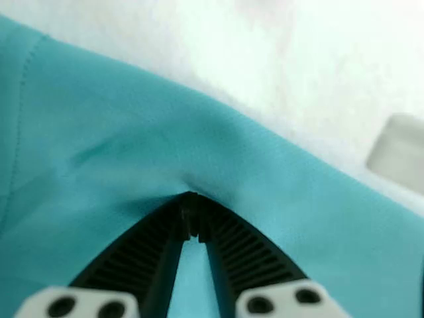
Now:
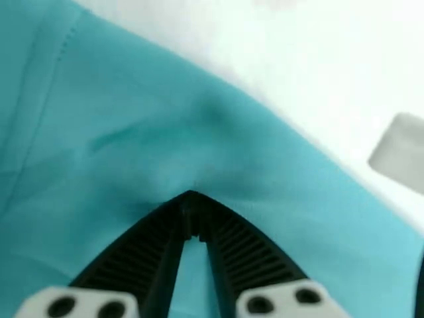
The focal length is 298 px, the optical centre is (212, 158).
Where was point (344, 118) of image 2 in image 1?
[316, 108]
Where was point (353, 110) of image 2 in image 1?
[323, 99]
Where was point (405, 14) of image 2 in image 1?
out of view
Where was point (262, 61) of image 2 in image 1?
[223, 63]
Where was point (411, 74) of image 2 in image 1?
[377, 54]
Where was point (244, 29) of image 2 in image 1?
[200, 35]
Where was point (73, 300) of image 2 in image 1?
on the gripper
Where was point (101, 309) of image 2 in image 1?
on the gripper
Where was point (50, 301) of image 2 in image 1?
on the gripper
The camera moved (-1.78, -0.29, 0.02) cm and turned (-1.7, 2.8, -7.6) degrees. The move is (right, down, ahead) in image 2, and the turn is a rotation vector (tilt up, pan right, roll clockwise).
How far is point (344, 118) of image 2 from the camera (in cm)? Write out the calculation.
Same point in image 1: (316, 108)
Lens distortion: small
Without the rotation = (316, 108) rotated by (1.7, -2.8, 7.6) degrees = (307, 113)
Parallax in x = 307 − 344 = -37 px
Pixels from centre = 307 − 212 = 95 px
Depth = (focal length × move right − pixels from centre × move ahead) ÷ parallax = (298 × (-1.78) − 95 × 0.02) ÷ (-37) = (-530.44 − 1.9) ÷ (-37) = -532.34 ÷ (-37) = 14.4 cm
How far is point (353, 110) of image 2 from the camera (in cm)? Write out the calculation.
Same point in image 1: (323, 99)
Lens distortion: small
Without the rotation = (323, 99) rotated by (1.7, -2.8, 7.6) degrees = (315, 105)
Parallax in x = 315 − 353 = -38 px
Pixels from centre = 315 − 212 = 103 px
Depth = (focal length × move right − pixels from centre × move ahead) ÷ parallax = (298 × (-1.78) − 103 × 0.02) ÷ (-38) = (-530.44 − 2.06) ÷ (-38) = -532.5 ÷ (-38) = 14.0 cm
